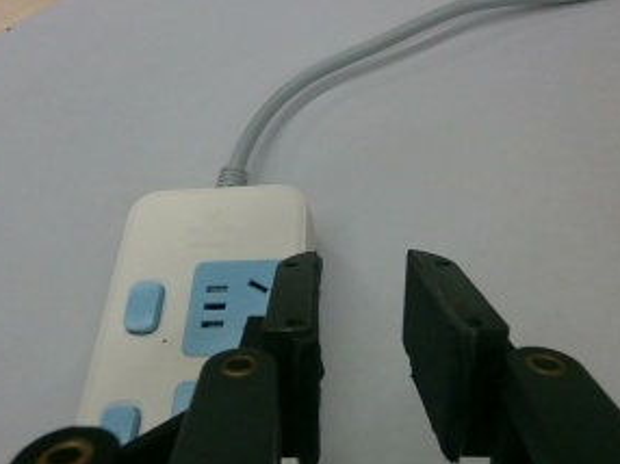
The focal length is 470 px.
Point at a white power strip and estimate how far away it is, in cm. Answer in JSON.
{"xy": [211, 235], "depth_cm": 17.2}
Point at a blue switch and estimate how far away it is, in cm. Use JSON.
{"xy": [148, 291], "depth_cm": 16.2}
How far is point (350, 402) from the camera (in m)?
0.167
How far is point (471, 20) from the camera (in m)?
0.254
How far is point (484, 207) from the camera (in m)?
0.198
